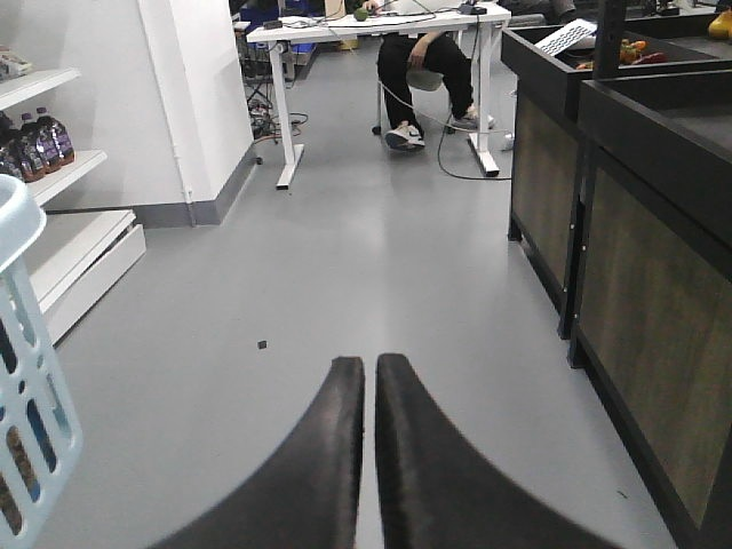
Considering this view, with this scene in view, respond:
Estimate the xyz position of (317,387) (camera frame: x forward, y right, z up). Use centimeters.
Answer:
(155.5, -12.5, -35.6)

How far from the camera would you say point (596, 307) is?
1.33 metres

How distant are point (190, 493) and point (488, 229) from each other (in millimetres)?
1517

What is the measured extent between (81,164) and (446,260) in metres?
1.38

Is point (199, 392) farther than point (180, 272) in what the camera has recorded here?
No

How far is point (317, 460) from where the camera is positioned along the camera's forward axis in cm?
7.8

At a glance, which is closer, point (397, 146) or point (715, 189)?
point (715, 189)

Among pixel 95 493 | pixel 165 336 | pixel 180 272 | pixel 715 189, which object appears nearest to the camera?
pixel 715 189

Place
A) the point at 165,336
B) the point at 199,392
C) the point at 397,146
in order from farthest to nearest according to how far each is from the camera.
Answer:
1. the point at 397,146
2. the point at 165,336
3. the point at 199,392

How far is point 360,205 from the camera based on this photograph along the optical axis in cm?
265.2

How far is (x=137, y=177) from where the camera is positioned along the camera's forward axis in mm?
2502

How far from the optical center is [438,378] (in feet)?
5.07

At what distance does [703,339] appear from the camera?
88.2 cm

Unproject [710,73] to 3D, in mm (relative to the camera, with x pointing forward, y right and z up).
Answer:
(1168, 711, 377)

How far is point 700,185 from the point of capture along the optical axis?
31.89 inches

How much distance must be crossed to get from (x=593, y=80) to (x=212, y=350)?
1270mm

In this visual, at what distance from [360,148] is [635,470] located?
254.1 cm

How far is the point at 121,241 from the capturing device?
221.4 centimetres

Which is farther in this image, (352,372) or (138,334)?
(138,334)

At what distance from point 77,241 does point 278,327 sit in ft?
2.89

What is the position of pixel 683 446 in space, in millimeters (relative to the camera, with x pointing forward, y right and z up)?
(967, 541, -320)

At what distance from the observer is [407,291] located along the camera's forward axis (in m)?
1.94

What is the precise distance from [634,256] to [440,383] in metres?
0.62
